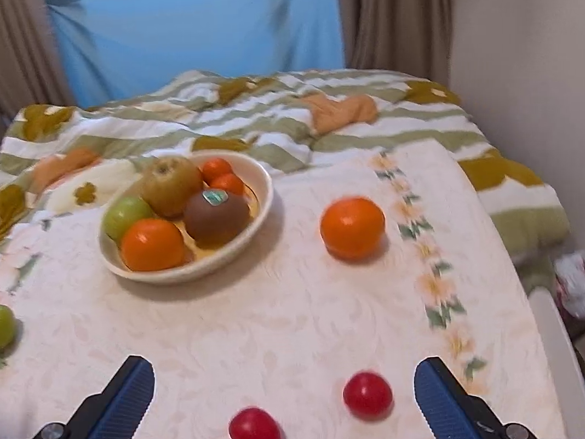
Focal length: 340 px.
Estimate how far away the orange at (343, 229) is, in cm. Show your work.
Real span ≈ 5.8 cm
Opposite edges: (320, 231), (385, 228)
Apparent span = sqrt((385 - 320)^2 + (231 - 228)^2) = 65 px
Distance = focal length * real span / apparent span = 340 * 5.8 / 65 = 30.3 cm
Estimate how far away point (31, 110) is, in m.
0.89
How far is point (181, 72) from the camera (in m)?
1.32
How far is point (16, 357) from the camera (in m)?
0.27
